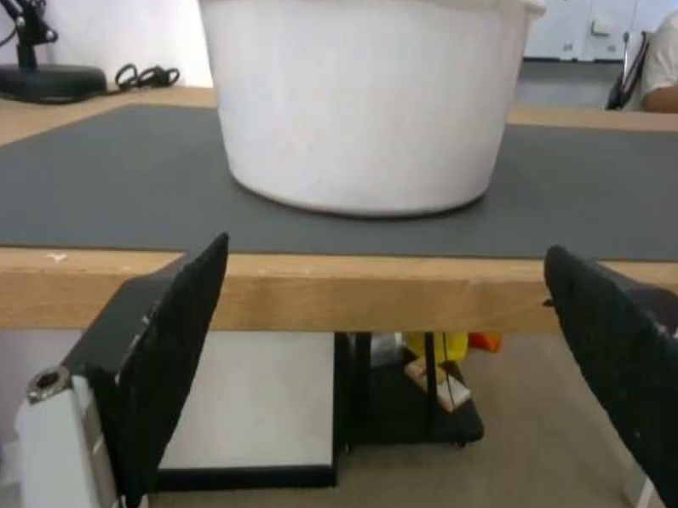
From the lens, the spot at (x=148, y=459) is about 8.9 cm away.
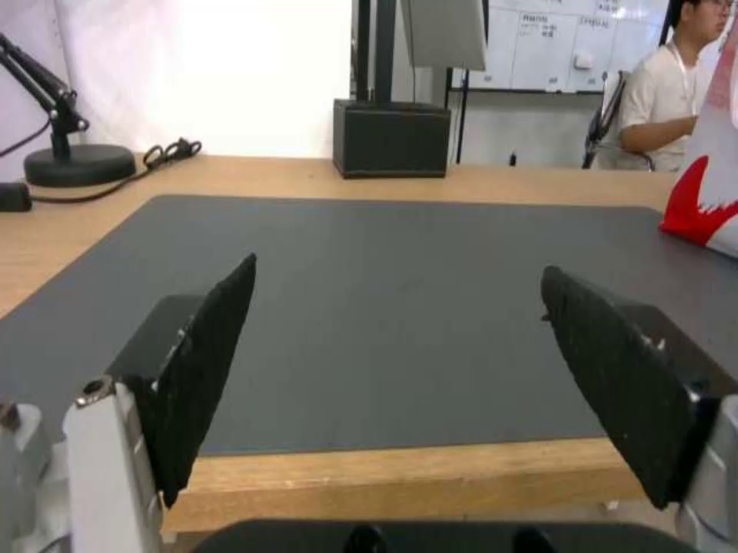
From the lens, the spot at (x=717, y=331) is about 32.9 cm away.
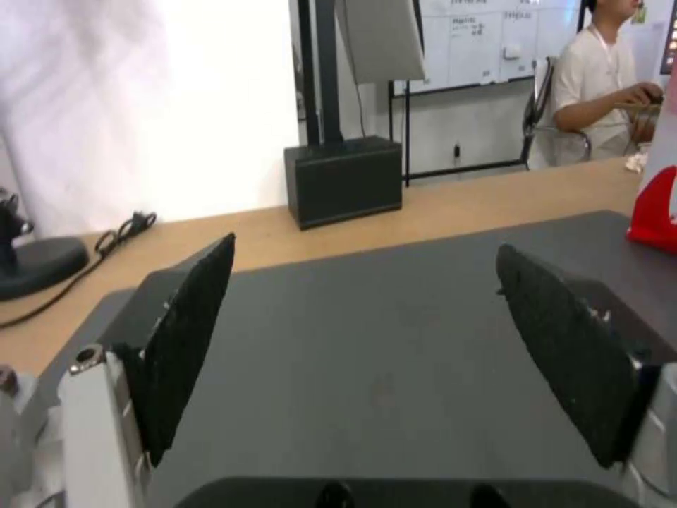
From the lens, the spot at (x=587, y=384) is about 8.8 cm away.
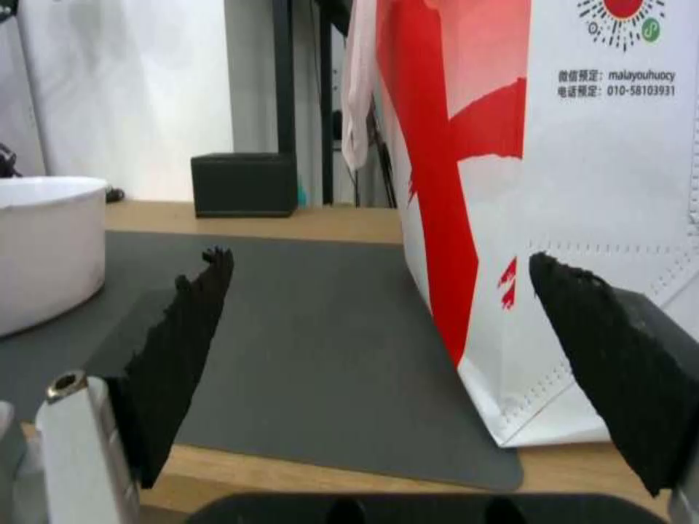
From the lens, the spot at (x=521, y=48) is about 18.5 cm away.
